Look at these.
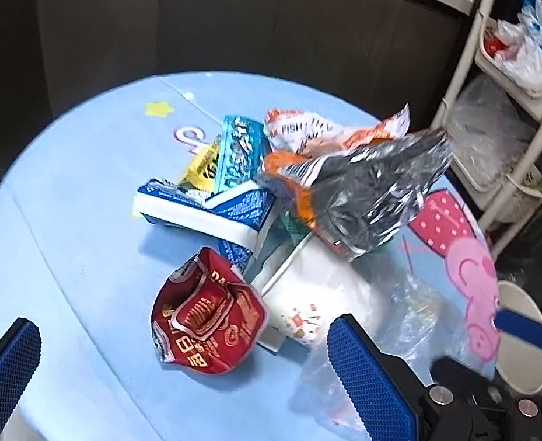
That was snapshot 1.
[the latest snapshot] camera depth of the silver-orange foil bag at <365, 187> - 19.9 centimeters
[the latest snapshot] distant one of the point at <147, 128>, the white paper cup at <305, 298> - the point at <147, 128>
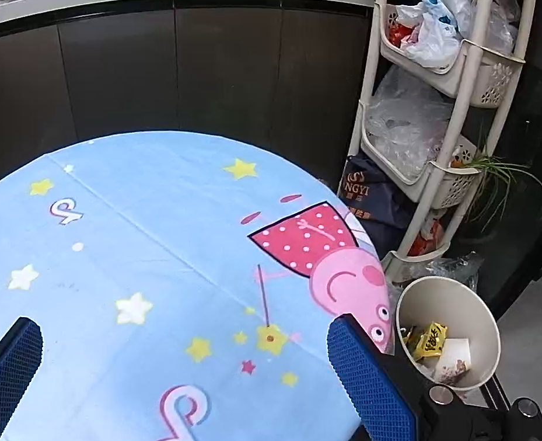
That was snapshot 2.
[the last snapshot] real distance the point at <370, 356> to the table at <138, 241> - 34.3 centimeters
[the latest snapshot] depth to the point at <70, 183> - 44.8 centimeters
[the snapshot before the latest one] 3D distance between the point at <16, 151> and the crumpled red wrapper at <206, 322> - 72.0 centimeters
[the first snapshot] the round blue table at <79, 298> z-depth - 23.5 centimeters
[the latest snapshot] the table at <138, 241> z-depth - 38.7 centimeters
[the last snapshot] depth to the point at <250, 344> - 31.3 centimeters
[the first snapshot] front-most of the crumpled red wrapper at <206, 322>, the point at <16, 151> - the crumpled red wrapper at <206, 322>
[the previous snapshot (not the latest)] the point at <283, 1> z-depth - 80.7 centimeters
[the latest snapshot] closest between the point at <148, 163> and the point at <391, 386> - the point at <391, 386>
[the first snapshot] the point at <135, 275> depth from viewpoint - 26.3 centimeters
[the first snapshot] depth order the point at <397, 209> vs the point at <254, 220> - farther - the point at <254, 220>
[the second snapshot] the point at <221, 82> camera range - 96.7 centimeters
